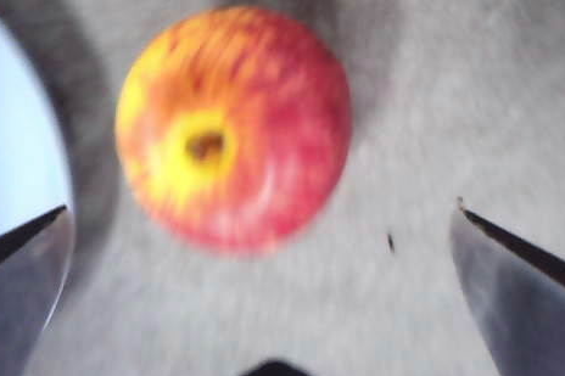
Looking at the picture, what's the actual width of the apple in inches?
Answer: The apple measures 2.7 inches across.
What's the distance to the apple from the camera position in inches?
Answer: The apple is at a depth of 5.9 inches.
